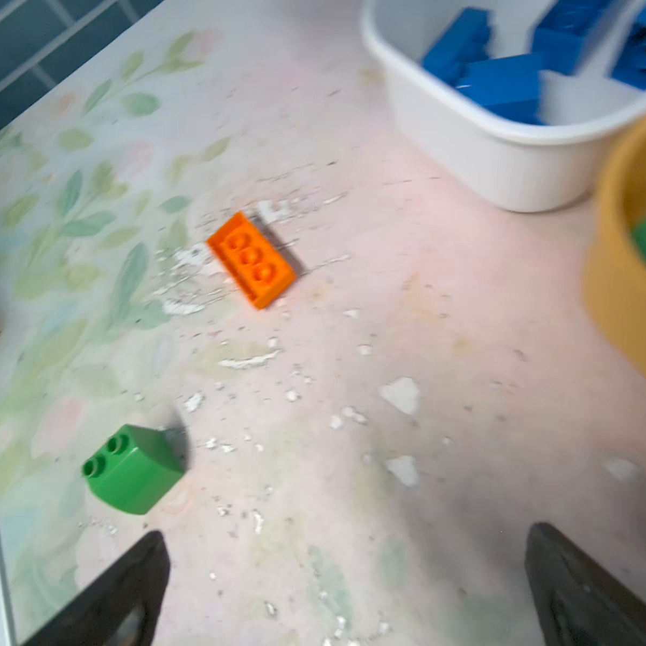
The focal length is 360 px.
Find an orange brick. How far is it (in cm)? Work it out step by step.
Pixel: (260, 270)
Opposite edges: (232, 276), (270, 243)
Size in pixels = √((270 - 232)² + (276 - 243)²) = 50 px
Actual size ≈ 3.2 cm
Depth = focal length · actual size / size in pixels = 360 · 3.2 / 50 = 23.0 cm
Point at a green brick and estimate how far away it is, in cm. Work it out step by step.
Pixel: (131, 472)
Opposite edges: (106, 441), (161, 497)
Size in pixels = √((161 - 106)² + (497 - 441)²) = 78 px
Actual size ≈ 4.1 cm
Depth = focal length · actual size / size in pixels = 360 · 4.1 / 78 = 18.9 cm
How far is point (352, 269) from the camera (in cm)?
22.7
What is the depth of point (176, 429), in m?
0.220
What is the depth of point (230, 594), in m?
0.181
